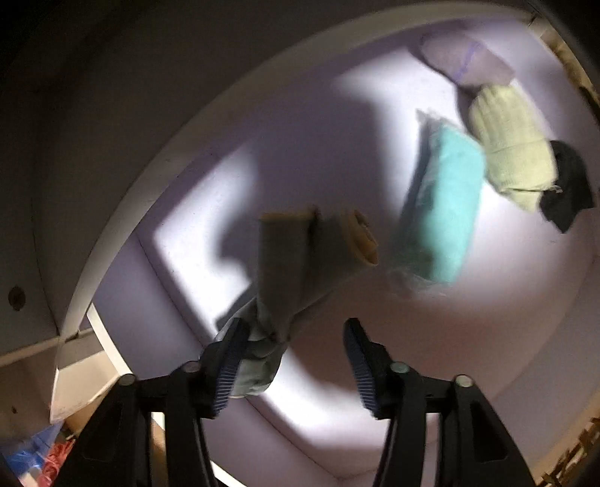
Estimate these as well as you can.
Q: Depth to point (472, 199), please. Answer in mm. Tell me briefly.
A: Around 104 millimeters.
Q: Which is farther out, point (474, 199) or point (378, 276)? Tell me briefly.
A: Point (378, 276) sits farther back.
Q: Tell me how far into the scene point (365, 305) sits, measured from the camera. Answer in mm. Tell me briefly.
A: Somewhere near 148 millimeters.
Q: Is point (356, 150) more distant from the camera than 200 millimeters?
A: no
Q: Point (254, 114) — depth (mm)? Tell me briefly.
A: That's 142 millimeters.
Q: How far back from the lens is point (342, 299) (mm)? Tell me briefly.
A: It's about 150 millimeters away.
